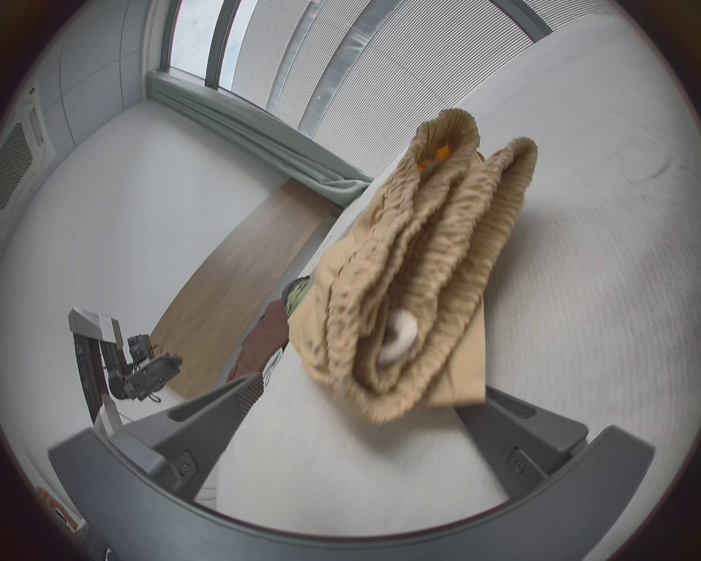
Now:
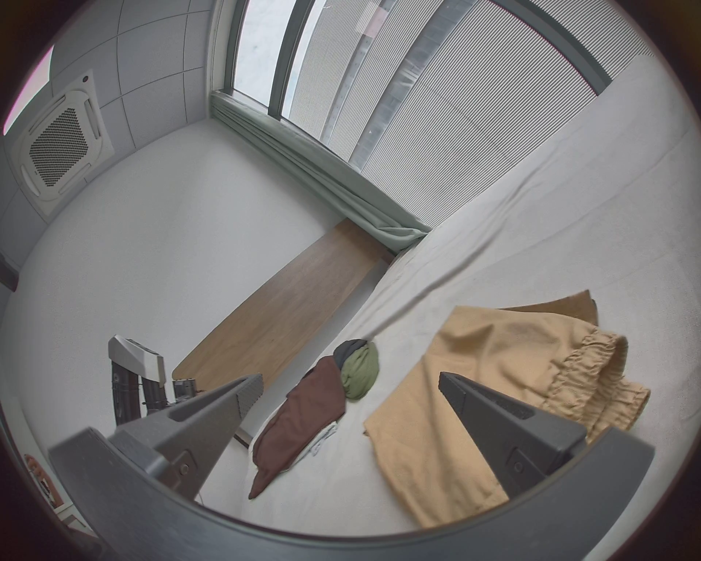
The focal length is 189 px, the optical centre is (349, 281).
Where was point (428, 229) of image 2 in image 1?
[371, 179]
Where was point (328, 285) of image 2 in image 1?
[278, 244]
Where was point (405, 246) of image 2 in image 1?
[351, 199]
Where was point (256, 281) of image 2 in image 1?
[205, 250]
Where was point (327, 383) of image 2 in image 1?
[275, 320]
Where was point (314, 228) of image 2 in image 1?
[259, 191]
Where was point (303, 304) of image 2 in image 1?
[255, 265]
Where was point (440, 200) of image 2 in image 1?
[380, 150]
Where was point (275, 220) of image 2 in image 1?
[218, 188]
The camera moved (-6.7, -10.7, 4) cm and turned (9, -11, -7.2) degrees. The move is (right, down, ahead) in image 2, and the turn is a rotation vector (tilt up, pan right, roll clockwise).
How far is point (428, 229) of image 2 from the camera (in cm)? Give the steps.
Match in image 1: (371, 179)
Lens distortion: too large to triangulate
Estimated depth: about 110.2 cm
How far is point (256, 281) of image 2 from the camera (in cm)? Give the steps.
Match in image 1: (205, 250)
Lens distortion: too large to triangulate
Estimated depth: about 100.5 cm
